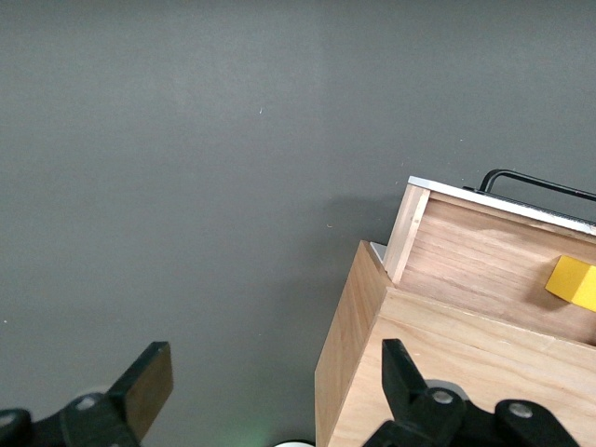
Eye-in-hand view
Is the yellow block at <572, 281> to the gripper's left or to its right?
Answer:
For the yellow block at <572, 281>, it's right.
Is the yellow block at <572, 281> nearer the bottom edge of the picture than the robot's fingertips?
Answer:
No.
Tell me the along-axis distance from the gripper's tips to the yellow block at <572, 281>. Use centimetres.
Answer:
Estimated 24.6 cm.
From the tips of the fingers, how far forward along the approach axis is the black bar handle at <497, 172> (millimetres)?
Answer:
Close to 254 mm.
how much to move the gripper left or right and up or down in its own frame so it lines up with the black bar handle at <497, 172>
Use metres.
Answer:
Go 0.234 m to the right and 0.103 m up.
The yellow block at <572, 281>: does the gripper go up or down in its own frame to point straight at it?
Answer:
In the end effector's frame, the vertical direction toward the yellow block at <572, 281> is down.
